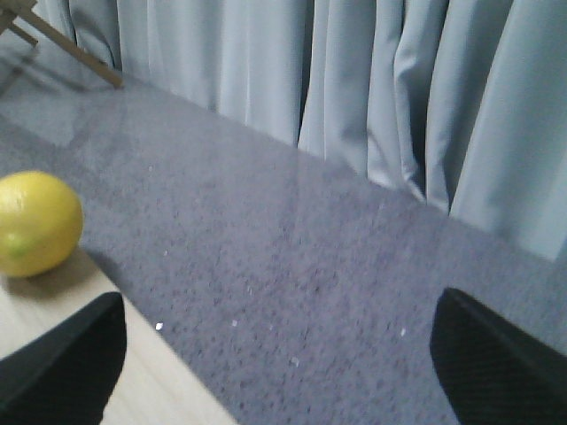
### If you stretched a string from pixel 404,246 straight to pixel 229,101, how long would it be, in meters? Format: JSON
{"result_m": 0.405}

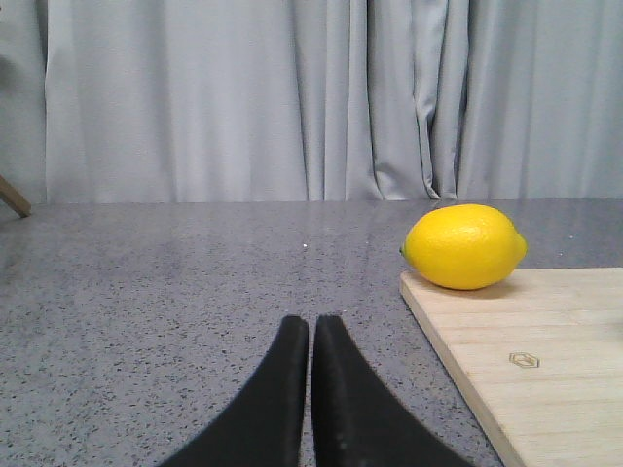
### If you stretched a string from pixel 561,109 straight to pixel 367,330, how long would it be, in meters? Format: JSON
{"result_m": 0.588}

